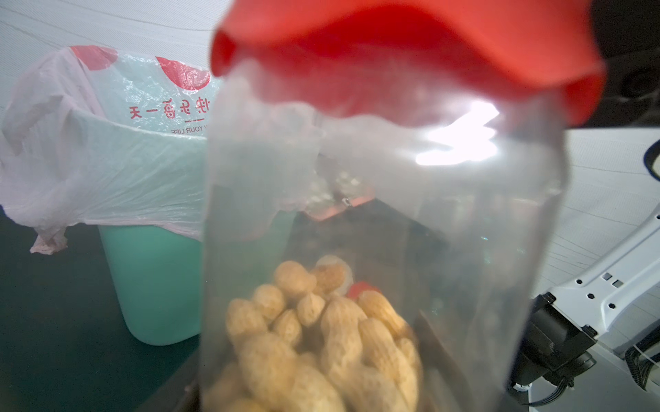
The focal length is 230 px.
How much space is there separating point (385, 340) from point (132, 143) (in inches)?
6.43

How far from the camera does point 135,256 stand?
0.18 meters

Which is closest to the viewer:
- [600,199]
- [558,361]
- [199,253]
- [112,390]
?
[199,253]

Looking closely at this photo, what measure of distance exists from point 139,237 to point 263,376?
0.556 ft

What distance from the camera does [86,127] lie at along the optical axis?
0.13m

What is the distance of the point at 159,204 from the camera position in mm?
159

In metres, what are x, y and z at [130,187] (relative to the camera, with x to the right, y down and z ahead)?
(-0.125, -0.007, 0.148)

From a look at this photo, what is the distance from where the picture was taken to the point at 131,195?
0.15 m

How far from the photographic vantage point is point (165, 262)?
0.638ft

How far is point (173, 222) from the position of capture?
0.17 meters

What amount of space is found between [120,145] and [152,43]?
45.0 cm

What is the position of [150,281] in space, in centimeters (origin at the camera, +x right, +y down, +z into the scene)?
(-15.5, 6.8, 20.3)

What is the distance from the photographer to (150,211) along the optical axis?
0.521 feet

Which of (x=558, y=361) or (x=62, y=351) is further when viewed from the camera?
(x=558, y=361)

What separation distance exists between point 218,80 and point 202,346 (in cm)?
32.0

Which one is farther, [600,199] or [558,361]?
[600,199]

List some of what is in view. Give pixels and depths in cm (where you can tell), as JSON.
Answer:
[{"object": "moldy peanuts", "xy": [341, 336]}, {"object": "mint-green bin", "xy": [153, 278], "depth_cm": 20.2}]

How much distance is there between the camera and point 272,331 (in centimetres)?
8.3
